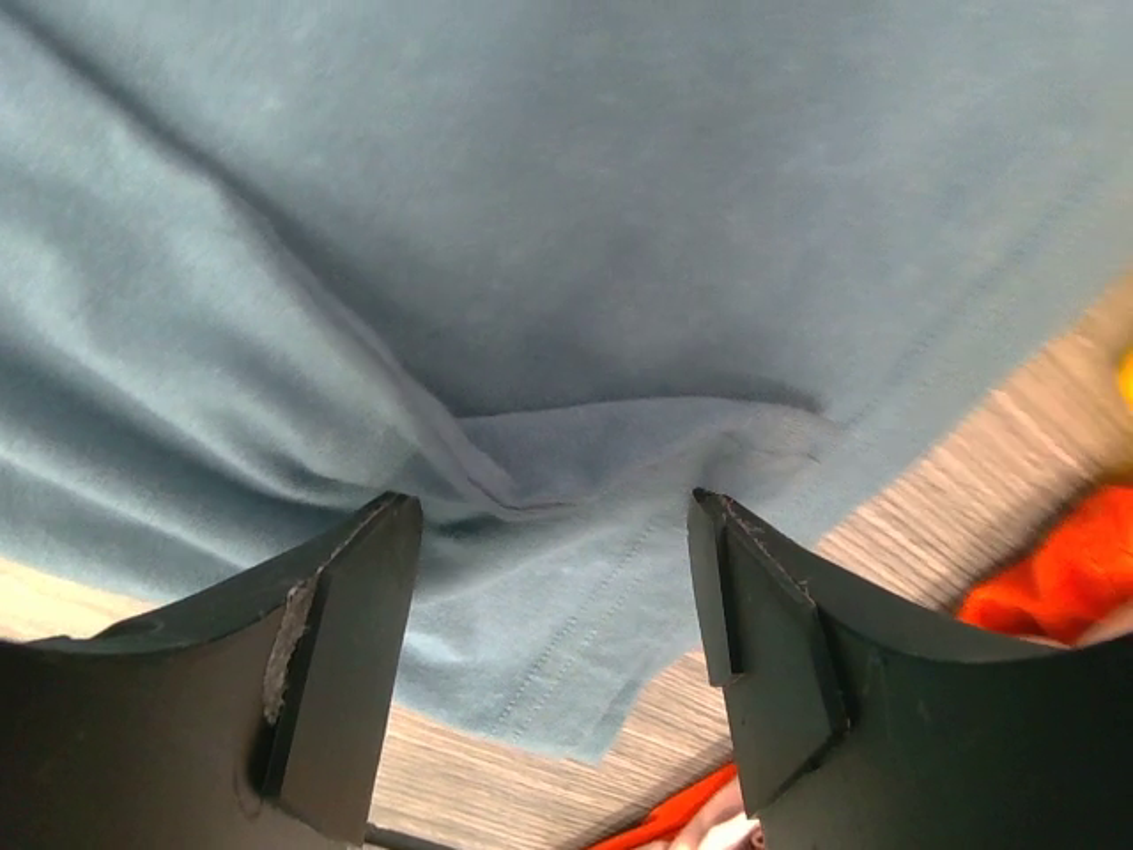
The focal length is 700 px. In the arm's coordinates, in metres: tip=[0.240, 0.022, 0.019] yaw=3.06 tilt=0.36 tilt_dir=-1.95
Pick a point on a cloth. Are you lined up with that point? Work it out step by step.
Cloth: at (549, 266)
Where the gripper would land: (556, 507)
Error right in the picture ≈ -0.001 m
Error up in the picture ≈ 0.053 m
Picture right, in the arm's axes = (cos(yaw), sin(yaw)) = (cos(3.06), sin(3.06)) = (-0.997, 0.082)
Picture up, in the arm's axes = (-sin(yaw), cos(yaw)) = (-0.082, -0.997)
Move = error right × picture right + error up × picture up = -0.001 × (-0.997, 0.082) + 0.053 × (-0.082, -0.997) = (-0.003, -0.053) m
Target = tip + move = (0.240, 0.022) + (-0.003, -0.053) = (0.237, -0.031) m
Distance to move = √((-0.003)² + (-0.053)²) = 0.053 m
Lined up (within 0.02 m)? 0.053 ≥ 0.02, so no
